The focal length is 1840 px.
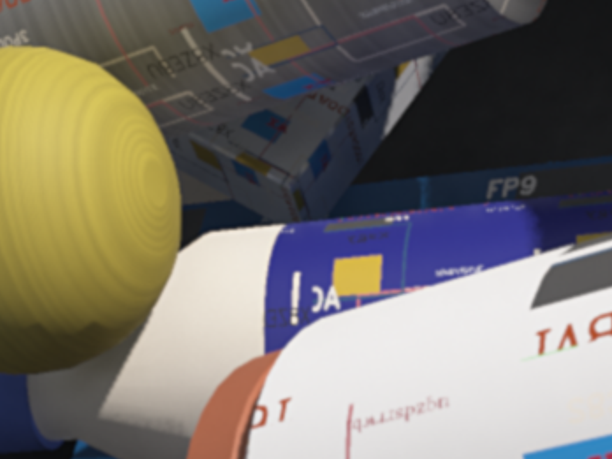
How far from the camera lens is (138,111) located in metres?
0.391

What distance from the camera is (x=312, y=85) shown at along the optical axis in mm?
422

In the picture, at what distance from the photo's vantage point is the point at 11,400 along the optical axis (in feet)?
1.400

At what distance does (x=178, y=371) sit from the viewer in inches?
15.71

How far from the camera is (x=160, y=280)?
392 mm

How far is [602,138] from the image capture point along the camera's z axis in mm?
554

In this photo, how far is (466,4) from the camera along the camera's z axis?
1.282 ft

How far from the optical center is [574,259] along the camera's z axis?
30.7 cm
